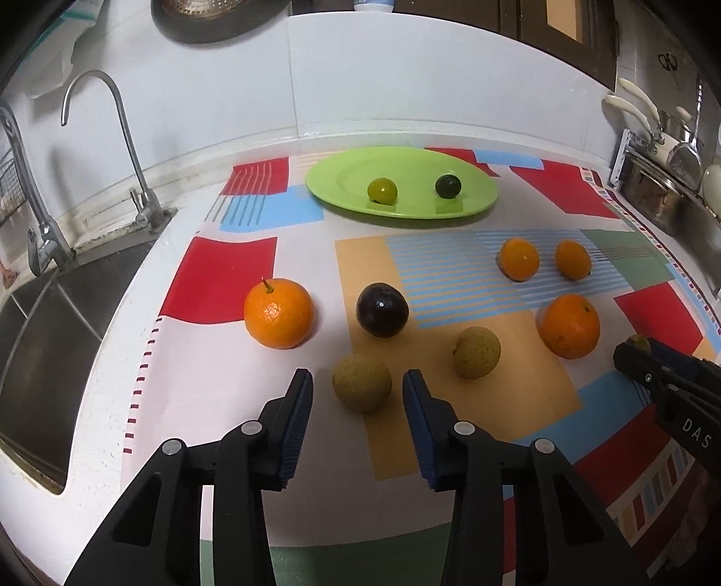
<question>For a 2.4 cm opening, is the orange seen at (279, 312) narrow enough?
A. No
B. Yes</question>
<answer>A.</answer>
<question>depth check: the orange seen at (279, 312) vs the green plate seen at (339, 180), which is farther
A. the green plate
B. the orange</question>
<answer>A.</answer>
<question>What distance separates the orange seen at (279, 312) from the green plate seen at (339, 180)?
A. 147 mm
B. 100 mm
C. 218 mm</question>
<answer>C.</answer>
